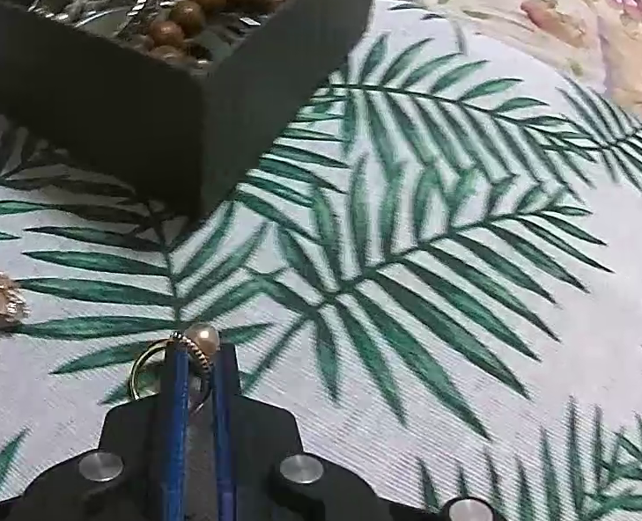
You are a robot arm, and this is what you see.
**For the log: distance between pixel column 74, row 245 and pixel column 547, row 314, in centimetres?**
About 15 cm

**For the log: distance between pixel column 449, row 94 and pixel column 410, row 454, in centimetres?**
About 14 cm

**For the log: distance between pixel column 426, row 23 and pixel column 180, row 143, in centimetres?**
About 16 cm

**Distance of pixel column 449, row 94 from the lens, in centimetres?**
About 21 cm

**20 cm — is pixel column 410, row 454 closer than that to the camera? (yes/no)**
Yes

